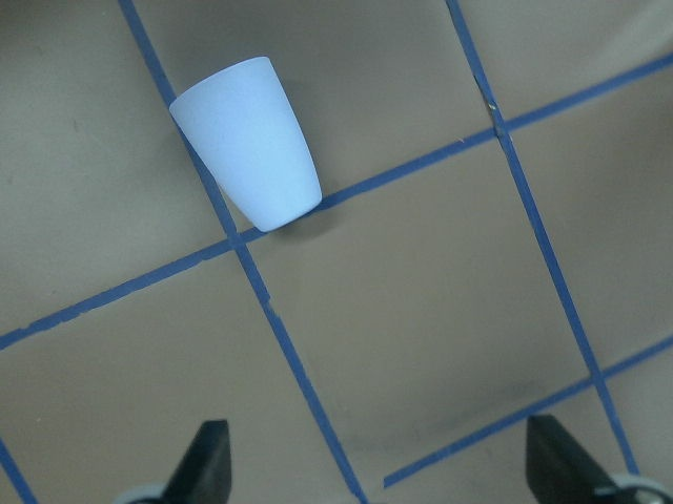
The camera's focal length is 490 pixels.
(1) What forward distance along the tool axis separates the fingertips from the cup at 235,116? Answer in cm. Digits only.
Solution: 17.1
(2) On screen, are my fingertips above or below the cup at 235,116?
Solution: below
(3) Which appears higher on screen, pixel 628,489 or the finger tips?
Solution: the finger tips
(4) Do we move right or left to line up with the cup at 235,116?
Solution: left
